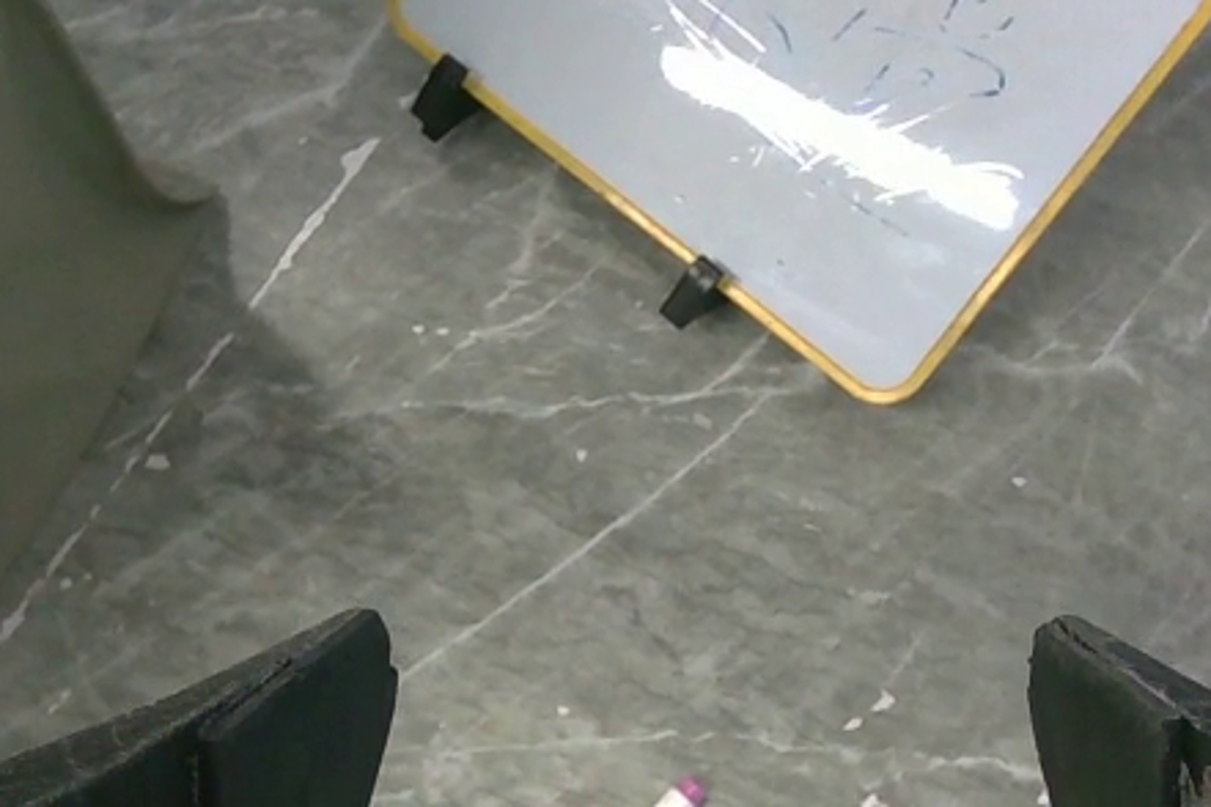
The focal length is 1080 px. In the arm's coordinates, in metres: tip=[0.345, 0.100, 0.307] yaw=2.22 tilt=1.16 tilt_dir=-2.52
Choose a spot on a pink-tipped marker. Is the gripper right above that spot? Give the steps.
Pink-tipped marker: pixel (685, 797)
Spot straight below the gripper: (702, 747)
Offset right in the picture: about -0.007 m
Offset up in the picture: about -0.020 m
Picture right, in the arm's axes = (cos(yaw), sin(yaw)) = (cos(2.22), sin(2.22)) = (-0.605, 0.797)
Picture up, in the arm's axes = (-sin(yaw), cos(yaw)) = (-0.797, -0.605)
Move = offset right * picture right + offset up * picture up = -0.007 * (-0.605, 0.797) + (-0.020) * (-0.797, -0.605) = (0.020, 0.007) m
Target = tip + move = (0.345, 0.100) + (0.020, 0.007) = (0.365, 0.107) m
Length of the move = sqrt(0.020^2 + 0.007^2) = 0.021 m
Lined up (within 0.02 m)? 0.021 >= 0.02, so no
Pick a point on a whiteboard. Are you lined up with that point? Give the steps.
Whiteboard: pixel (844, 72)
Spot straight below the gripper: (702, 747)
Offset right in the picture: about 0.052 m
Offset up in the picture: about 0.261 m
Picture right, in the arm's axes = (cos(yaw), sin(yaw)) = (cos(2.22), sin(2.22)) = (-0.605, 0.797)
Picture up, in the arm's axes = (-sin(yaw), cos(yaw)) = (-0.797, -0.605)
Move = offset right * picture right + offset up * picture up = 0.052 * (-0.605, 0.797) + 0.261 * (-0.797, -0.605) = (-0.239, -0.116) m
Target = tip + move = (0.345, 0.100) + (-0.239, -0.116) = (0.106, -0.016) m
Length of the move = sqrt((-0.239)^2 + (-0.116)^2) = 0.266 m
Lined up (within 0.02 m)? 0.266 >= 0.02, so no
